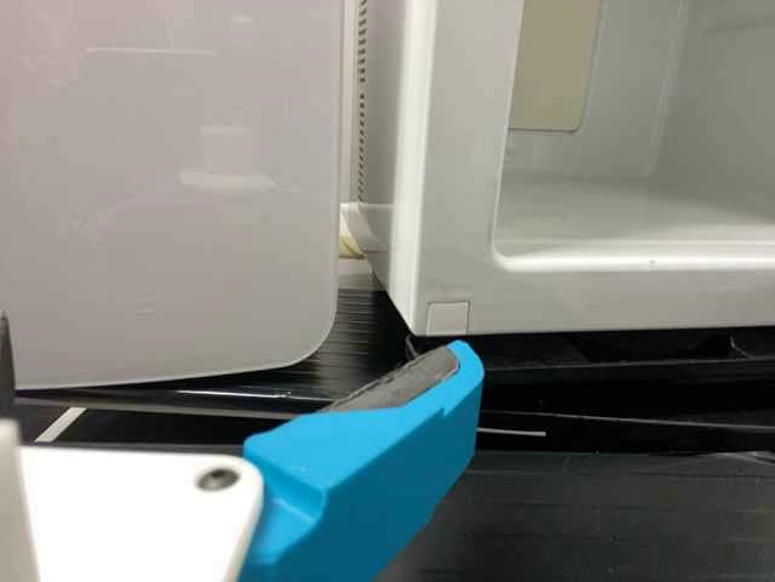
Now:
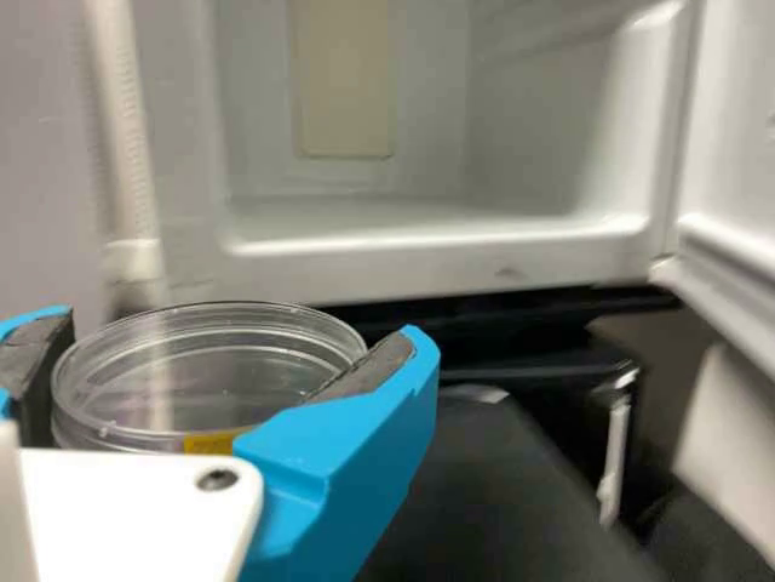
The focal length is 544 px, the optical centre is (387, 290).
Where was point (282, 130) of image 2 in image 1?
hidden
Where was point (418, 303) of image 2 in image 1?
[688, 332]
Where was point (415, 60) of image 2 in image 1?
[623, 21]
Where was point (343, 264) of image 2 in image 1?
[616, 285]
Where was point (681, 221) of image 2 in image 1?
out of view
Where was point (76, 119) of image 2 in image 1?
[343, 104]
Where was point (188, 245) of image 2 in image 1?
[451, 255]
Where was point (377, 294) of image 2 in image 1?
[647, 320]
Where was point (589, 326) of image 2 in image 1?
out of view
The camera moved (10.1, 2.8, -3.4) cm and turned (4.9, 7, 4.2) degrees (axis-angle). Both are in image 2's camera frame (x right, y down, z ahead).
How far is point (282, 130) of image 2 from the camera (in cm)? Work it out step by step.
Same point in image 1: hidden, so can't triangulate
Estimated depth ≈ 54.9 cm
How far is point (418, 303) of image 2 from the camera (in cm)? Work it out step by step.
Same point in image 1: (688, 332)
Lens distortion: small
Corrected for the turn = (688, 332) rotated by (-4.9, -7, -4.2) degrees = (612, 357)
Parallax in x = 612 − 418 = 194 px
Pixels from centre = 612 − 387 = 225 px
Depth = (focal length × move right − pixels from centre × move ahead) ÷ parallax = (544 × 10.1 − 225 × (-3.4)) ÷ 194 = (5494.4 − (-765)) ÷ 194 = 6259.4 ÷ 194 = 32.3 cm
